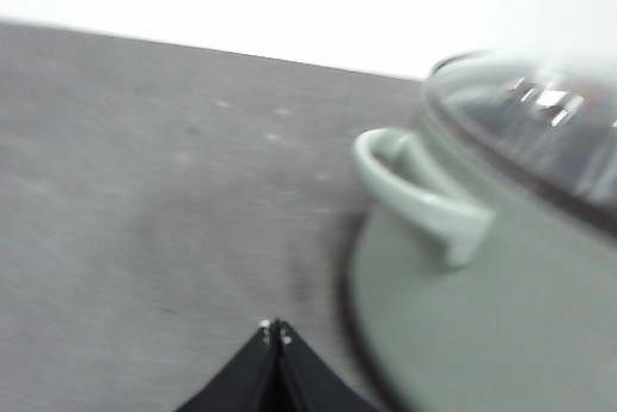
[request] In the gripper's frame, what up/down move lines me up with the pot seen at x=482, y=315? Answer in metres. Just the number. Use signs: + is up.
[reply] -0.034
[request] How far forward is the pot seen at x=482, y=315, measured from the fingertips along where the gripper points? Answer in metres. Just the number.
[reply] 0.073
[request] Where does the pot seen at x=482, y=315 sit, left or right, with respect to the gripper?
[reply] right
